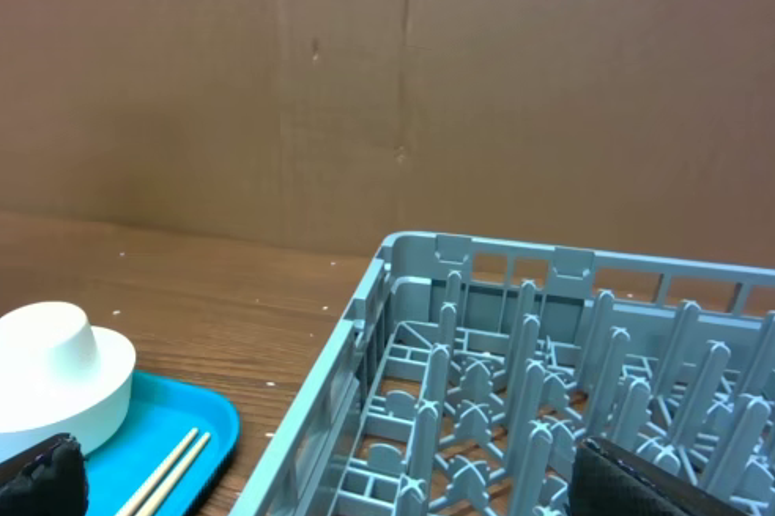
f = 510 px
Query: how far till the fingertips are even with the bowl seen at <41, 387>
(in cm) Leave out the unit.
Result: 18.8
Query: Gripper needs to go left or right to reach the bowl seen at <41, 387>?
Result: left
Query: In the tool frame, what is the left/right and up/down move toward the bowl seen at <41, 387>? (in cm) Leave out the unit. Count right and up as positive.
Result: -18.0, -12.5
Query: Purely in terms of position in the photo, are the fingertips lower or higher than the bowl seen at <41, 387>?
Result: lower
